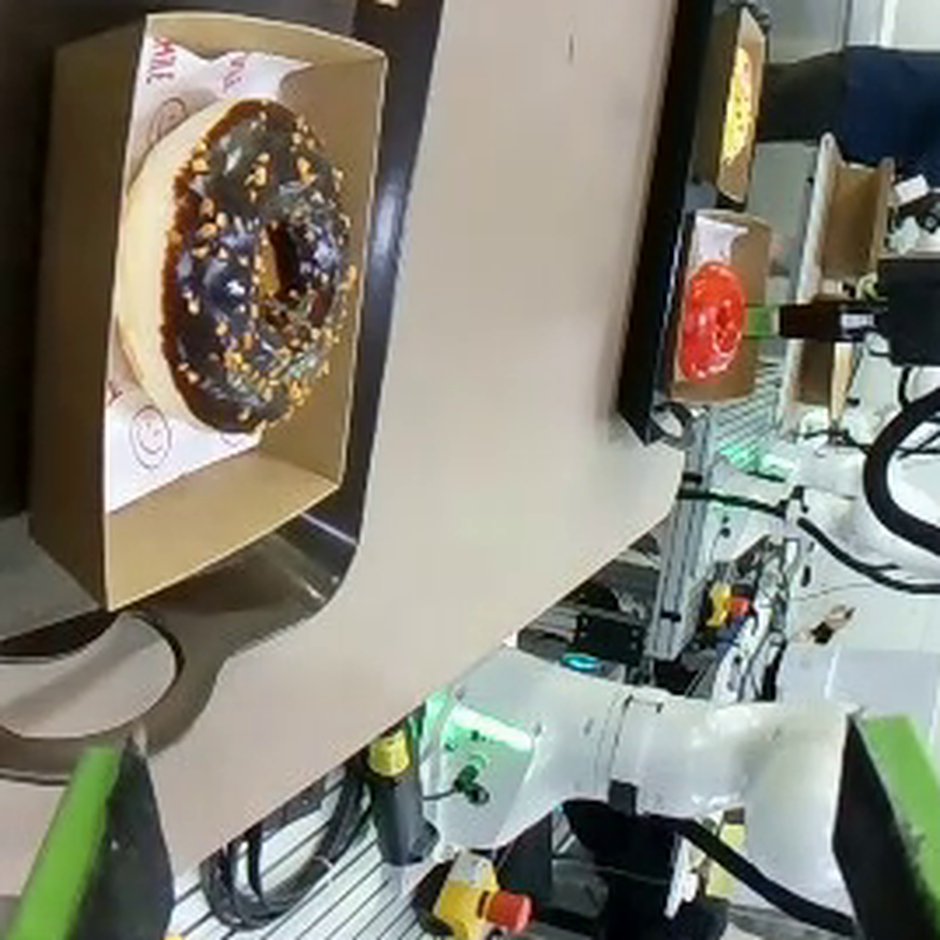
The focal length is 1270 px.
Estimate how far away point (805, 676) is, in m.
2.984
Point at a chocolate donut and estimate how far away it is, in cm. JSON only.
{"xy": [239, 270], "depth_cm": 32.5}
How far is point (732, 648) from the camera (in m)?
2.845
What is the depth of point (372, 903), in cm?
100.5
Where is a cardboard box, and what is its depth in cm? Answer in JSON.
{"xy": [183, 529], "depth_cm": 34.6}
